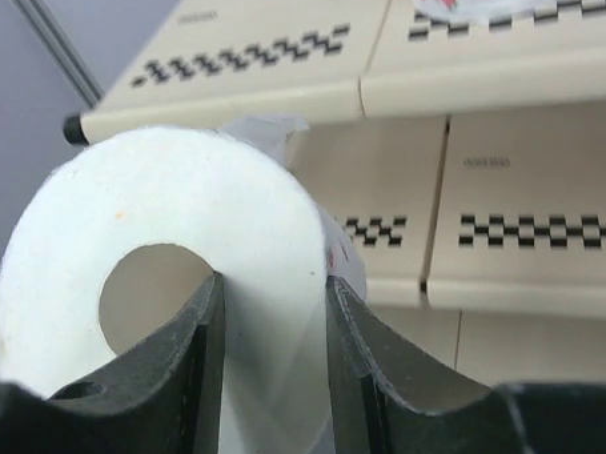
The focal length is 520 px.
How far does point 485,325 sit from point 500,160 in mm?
216

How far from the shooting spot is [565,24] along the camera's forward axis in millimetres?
290

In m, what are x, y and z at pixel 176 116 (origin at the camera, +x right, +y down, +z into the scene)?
(-0.091, -0.080, 0.370)

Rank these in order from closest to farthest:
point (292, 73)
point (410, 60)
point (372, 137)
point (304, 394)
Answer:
1. point (304, 394)
2. point (410, 60)
3. point (292, 73)
4. point (372, 137)

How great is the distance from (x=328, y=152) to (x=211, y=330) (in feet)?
1.717

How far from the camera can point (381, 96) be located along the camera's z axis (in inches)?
12.12

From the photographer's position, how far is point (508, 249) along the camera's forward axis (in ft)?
1.468

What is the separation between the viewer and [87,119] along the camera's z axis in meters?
0.400

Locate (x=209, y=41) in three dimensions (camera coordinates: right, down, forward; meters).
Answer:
(-0.079, -0.156, 0.432)

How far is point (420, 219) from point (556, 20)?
0.769 feet

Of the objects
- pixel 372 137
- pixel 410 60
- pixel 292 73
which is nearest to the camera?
pixel 410 60

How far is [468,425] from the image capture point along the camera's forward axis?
1.64 inches

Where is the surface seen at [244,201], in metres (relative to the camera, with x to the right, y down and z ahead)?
(-0.017, -0.007, 0.147)

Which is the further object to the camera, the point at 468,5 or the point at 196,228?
the point at 468,5

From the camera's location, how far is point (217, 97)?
0.358 m

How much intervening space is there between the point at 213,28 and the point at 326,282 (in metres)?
0.370

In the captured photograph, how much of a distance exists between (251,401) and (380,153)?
464 mm

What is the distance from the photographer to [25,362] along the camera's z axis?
0.507 ft

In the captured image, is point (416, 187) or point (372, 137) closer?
point (416, 187)

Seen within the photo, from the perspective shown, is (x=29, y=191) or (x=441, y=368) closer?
(x=441, y=368)

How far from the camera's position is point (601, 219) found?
17.30 inches

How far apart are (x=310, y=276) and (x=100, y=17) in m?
0.799

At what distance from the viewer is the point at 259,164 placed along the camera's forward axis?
0.482 feet
